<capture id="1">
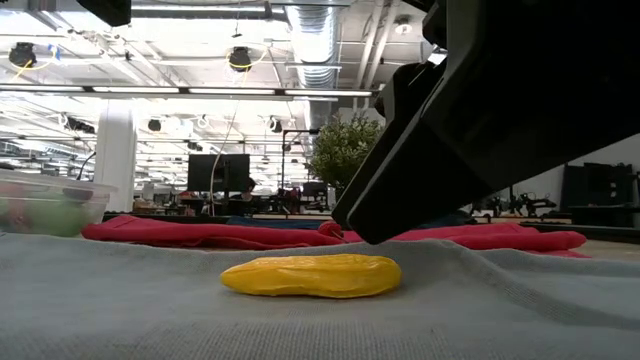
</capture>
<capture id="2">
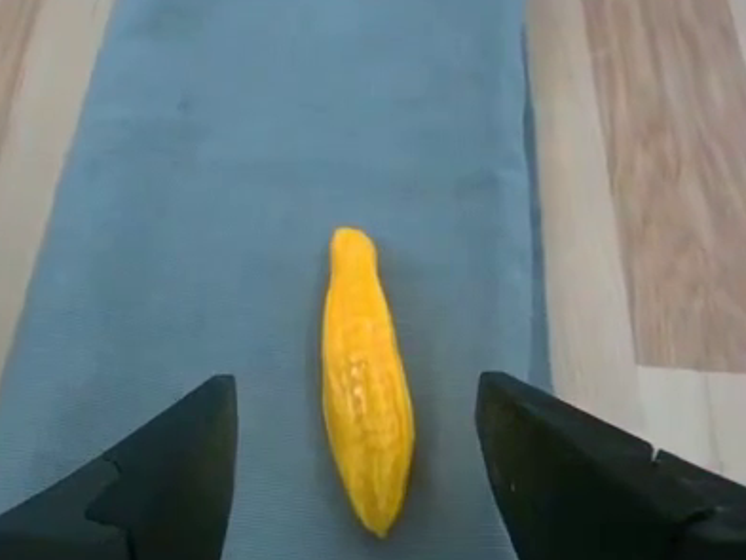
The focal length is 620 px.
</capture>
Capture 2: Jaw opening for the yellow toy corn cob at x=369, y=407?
17 mm
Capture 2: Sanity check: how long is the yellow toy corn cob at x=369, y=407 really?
65 mm
